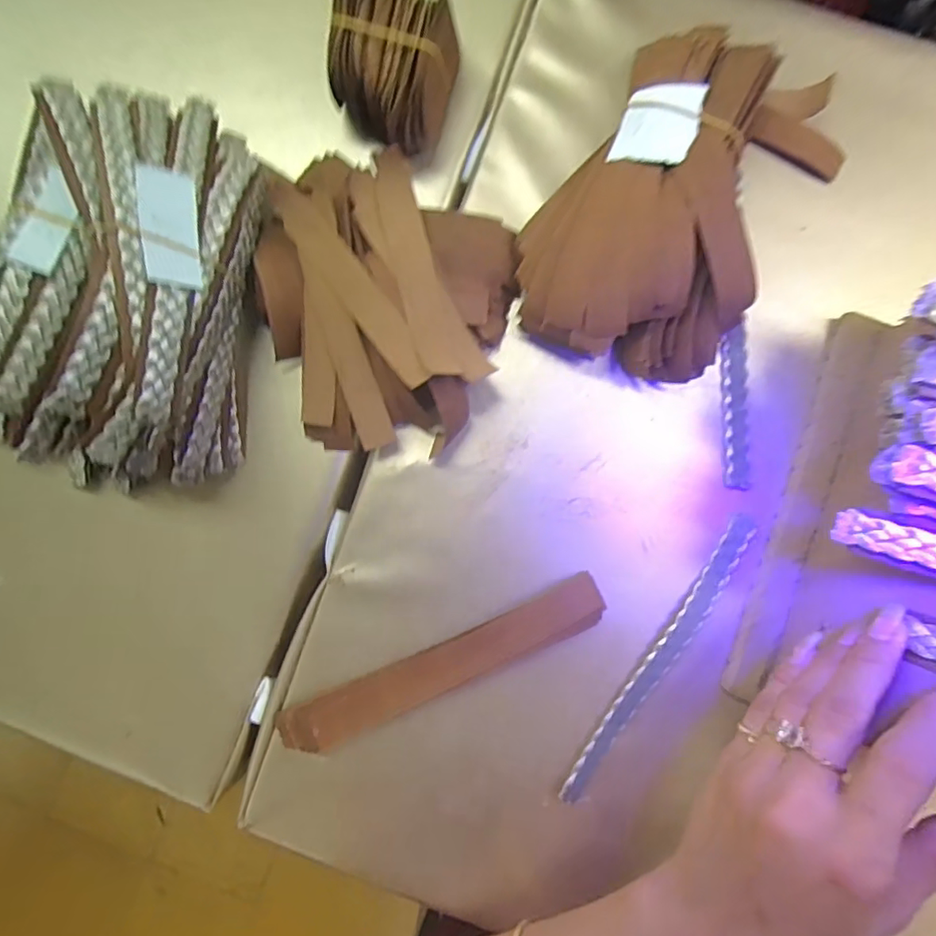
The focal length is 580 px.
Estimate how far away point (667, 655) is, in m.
0.296
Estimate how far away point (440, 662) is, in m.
0.295
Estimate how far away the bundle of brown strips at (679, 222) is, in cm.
29.5
